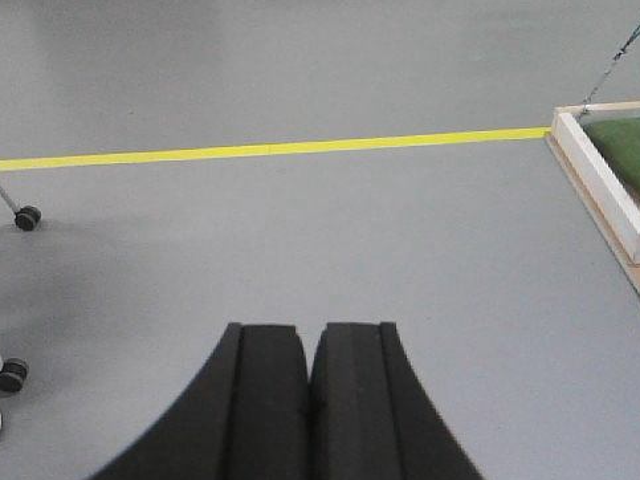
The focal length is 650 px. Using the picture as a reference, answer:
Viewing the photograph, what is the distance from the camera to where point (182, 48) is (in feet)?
8.106

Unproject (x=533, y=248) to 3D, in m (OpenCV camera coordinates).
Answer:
(0.474, 0.018, 1.470)

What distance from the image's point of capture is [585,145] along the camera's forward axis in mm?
1605

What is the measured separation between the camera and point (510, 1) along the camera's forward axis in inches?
103.07

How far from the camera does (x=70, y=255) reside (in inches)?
61.17

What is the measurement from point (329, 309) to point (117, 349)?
1.415 feet

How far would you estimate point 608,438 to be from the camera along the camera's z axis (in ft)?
3.620

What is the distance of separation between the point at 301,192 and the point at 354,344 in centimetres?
158.0

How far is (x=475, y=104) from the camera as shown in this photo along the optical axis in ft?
6.553

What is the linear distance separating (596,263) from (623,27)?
4.460 feet

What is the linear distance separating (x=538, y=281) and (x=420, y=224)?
0.302m

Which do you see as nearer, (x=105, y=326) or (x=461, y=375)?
(x=461, y=375)

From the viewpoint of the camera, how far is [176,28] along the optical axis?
2.622 metres

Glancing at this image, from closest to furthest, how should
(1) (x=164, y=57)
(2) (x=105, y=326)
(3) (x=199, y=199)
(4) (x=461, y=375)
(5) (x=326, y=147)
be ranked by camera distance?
(4) (x=461, y=375)
(2) (x=105, y=326)
(3) (x=199, y=199)
(5) (x=326, y=147)
(1) (x=164, y=57)

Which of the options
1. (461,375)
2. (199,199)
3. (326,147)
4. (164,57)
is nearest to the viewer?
(461,375)

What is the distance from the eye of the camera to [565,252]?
1455mm

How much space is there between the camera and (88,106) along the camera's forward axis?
2.138 meters

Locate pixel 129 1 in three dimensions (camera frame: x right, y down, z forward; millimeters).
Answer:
(-861, -1074, 2902)

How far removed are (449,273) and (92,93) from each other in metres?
1.434

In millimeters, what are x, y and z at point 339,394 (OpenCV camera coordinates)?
(3, 24, 104)

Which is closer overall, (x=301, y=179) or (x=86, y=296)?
(x=86, y=296)

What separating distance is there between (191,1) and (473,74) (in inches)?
54.37
